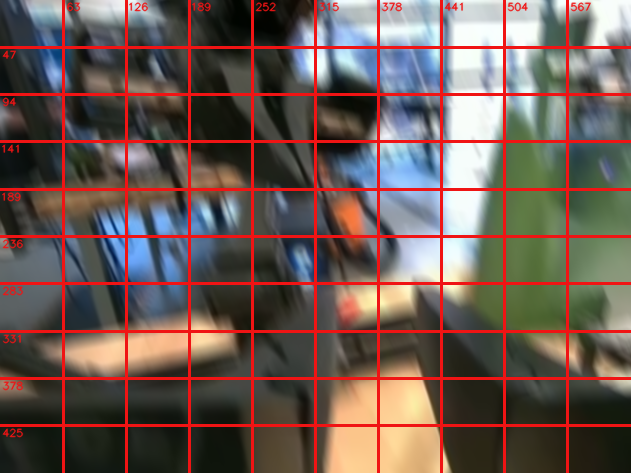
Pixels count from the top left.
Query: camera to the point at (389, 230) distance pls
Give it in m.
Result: 2.76m
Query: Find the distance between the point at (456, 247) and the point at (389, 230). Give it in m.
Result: 0.44m
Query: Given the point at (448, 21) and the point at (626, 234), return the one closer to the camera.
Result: The point at (626, 234)
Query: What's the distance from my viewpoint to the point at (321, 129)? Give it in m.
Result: 0.27m
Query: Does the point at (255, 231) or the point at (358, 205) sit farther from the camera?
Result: The point at (358, 205)
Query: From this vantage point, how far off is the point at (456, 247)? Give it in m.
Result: 2.60m
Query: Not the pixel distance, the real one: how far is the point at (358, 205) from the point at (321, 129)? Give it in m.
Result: 2.25m
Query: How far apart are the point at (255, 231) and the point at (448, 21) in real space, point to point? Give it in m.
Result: 4.68m
